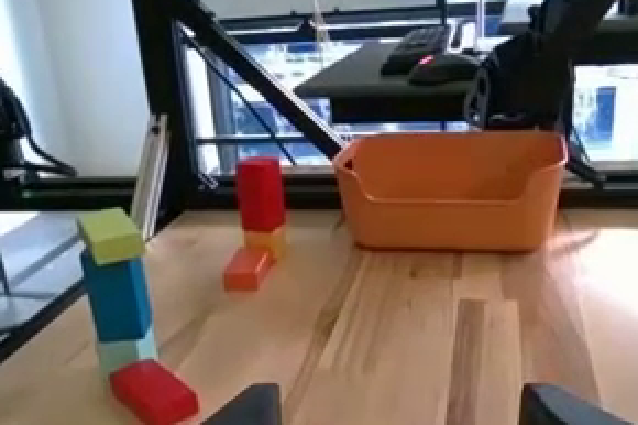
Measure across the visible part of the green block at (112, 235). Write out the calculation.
Actual size ≈ 3.1 cm
Opposite edges: (83, 241), (137, 230)
Size in pixels = √((137 - 83)² + (241 - 230)²) = 55 px
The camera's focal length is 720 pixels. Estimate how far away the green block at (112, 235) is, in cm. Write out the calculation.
Depth = focal length × actual size / size in pixels = 720 × 3.1 / 55 = 40.6 cm
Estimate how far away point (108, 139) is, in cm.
376.2
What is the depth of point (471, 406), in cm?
42.2
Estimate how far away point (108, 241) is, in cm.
41.4
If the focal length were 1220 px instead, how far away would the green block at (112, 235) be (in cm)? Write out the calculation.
Depth = focal length × actual size / size in pixels = 1220 × 3.1 / 55 = 68.8 cm
